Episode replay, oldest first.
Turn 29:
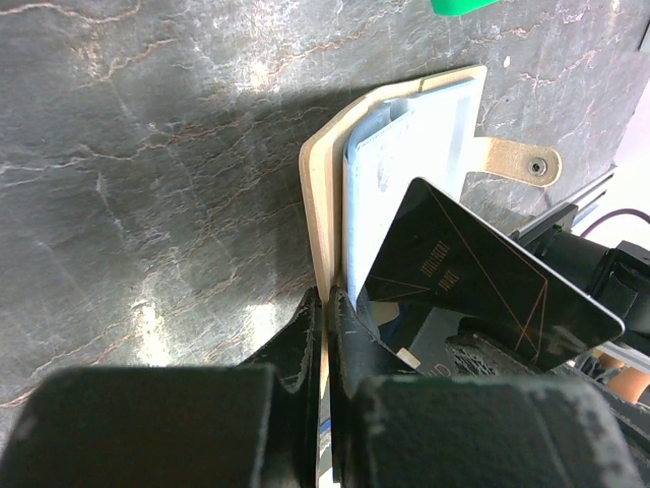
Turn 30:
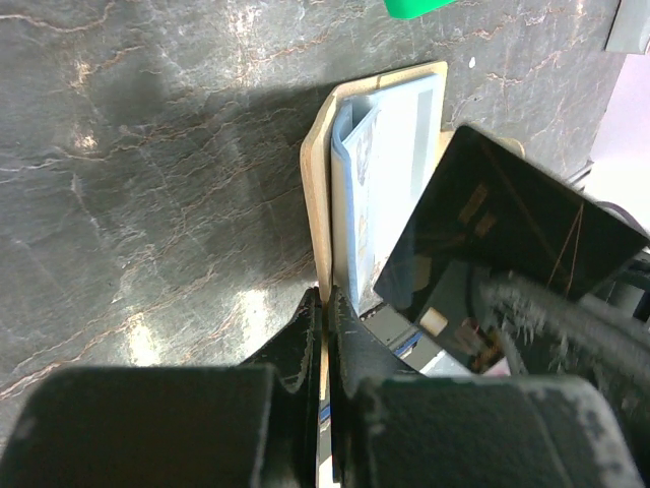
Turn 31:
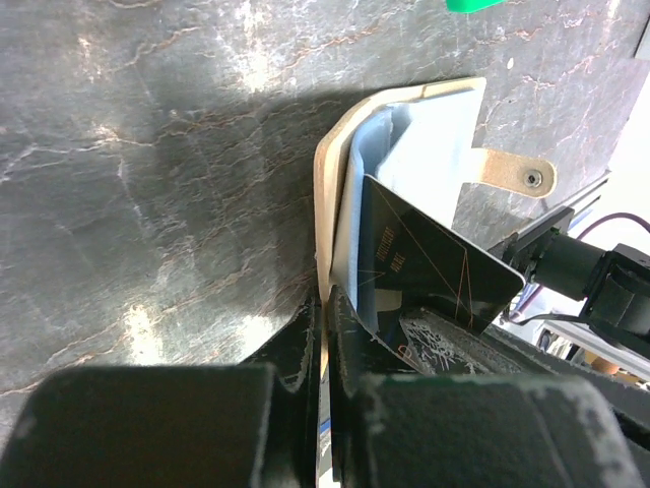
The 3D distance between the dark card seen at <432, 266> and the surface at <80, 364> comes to 11 centimeters.
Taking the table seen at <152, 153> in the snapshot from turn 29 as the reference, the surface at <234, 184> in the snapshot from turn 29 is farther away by 2 centimeters.
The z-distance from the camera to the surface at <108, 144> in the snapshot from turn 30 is 11 centimeters.
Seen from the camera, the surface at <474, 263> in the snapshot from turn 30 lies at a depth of 13 centimeters.
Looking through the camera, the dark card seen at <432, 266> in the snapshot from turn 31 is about 12 centimeters away.
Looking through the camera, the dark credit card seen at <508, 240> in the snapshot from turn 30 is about 12 centimeters away.
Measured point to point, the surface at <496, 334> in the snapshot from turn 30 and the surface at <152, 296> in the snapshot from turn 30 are 12 centimeters apart.
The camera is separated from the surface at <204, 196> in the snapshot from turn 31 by 12 centimeters.
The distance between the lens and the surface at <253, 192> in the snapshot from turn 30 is 16 centimeters.
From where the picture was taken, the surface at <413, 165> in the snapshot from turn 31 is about 18 centimeters away.
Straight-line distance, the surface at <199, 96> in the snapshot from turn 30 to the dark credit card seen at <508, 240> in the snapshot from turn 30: 10 centimeters.
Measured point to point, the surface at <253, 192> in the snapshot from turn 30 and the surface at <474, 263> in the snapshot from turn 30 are 9 centimeters apart.
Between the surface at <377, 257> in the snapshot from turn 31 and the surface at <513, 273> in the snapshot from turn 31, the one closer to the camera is the surface at <513, 273> in the snapshot from turn 31.
